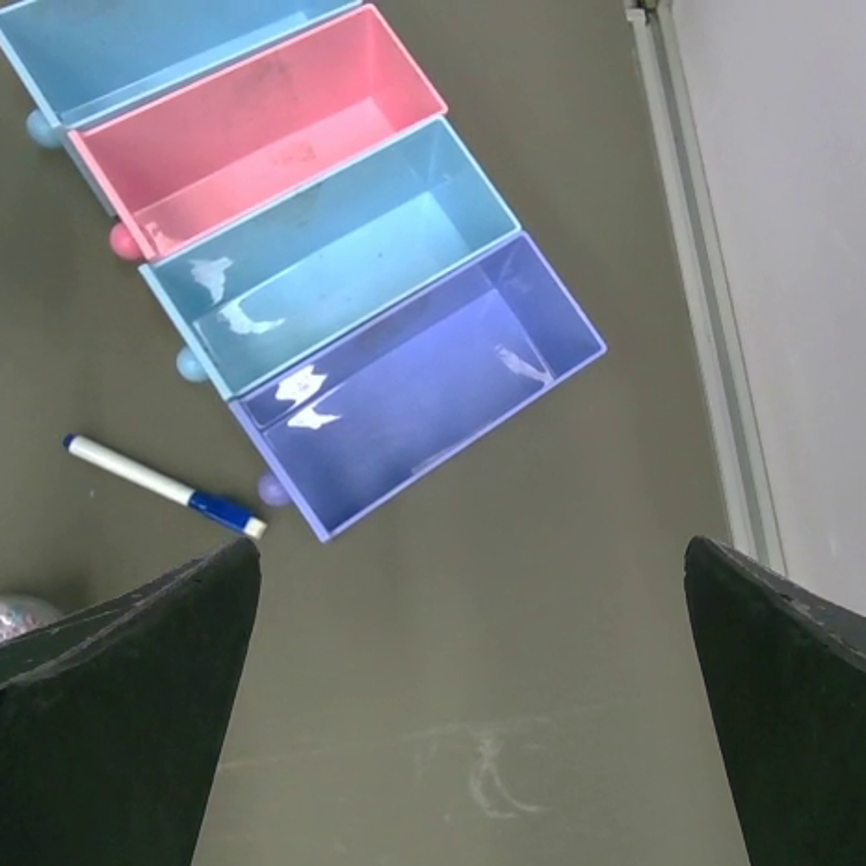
* **lateral correction for the pink bin at pixel [255, 131] (metres):** 0.127 to the left
* **fingers to the pink bin at pixel [255, 131] forward along the tool axis (metres):** 0.321
* **the blue bin at pixel [262, 292] ahead of fingertips along the tool axis (metres):** 0.251
* **axial distance tip to the blue-capped white pen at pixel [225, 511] (metres):** 0.138
